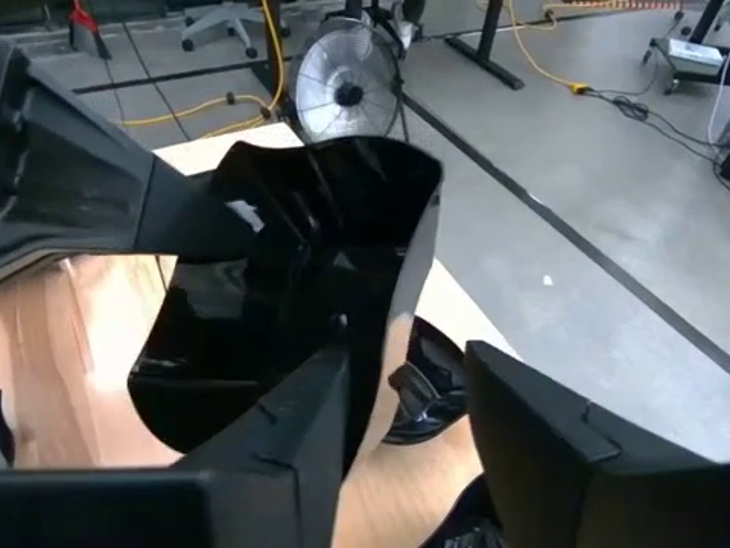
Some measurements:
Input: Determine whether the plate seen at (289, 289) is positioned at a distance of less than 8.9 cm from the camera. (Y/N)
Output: N
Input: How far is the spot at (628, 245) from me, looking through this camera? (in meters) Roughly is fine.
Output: Roughly 2.00 m from the viewpoint.
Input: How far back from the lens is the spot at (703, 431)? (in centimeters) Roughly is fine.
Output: 142 cm.
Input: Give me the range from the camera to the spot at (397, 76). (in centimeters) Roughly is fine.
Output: 210 cm or so.
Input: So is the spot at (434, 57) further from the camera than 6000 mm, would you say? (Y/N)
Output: N
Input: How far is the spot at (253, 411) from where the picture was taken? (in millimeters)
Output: 72 mm, roughly.
